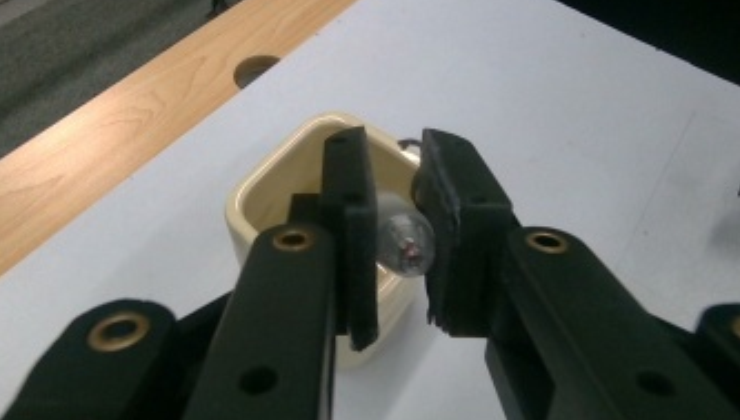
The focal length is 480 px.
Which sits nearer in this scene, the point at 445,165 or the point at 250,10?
the point at 445,165

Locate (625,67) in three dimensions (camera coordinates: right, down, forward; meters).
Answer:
(0.228, -0.127, 0.435)

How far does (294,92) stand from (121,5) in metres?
1.29

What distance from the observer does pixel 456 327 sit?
0.317 feet

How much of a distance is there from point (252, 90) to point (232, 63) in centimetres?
6.2

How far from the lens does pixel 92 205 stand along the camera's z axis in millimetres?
337

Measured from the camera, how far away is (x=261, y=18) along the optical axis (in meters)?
0.46

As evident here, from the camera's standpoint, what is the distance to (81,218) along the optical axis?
30.9 cm

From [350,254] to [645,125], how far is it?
393mm

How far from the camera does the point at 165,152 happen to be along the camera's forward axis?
34.1cm

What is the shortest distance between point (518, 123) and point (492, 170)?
5.5 centimetres

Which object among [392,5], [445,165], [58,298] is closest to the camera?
[445,165]

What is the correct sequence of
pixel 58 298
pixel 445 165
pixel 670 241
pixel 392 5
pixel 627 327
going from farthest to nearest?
pixel 392 5 > pixel 670 241 > pixel 58 298 > pixel 445 165 > pixel 627 327

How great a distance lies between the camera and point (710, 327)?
6.5cm

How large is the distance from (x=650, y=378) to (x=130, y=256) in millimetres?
303

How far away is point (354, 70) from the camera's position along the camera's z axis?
402 mm

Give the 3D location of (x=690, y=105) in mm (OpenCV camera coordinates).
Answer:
(274, -89, 417)

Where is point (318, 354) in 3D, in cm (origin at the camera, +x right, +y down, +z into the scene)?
(-0.6, 1.8, 5.9)

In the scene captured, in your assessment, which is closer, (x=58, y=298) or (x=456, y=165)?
(x=456, y=165)

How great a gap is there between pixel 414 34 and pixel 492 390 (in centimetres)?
30.5

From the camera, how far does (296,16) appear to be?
0.46 m

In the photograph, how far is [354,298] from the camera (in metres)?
0.09

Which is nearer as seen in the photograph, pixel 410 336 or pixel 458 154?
pixel 458 154
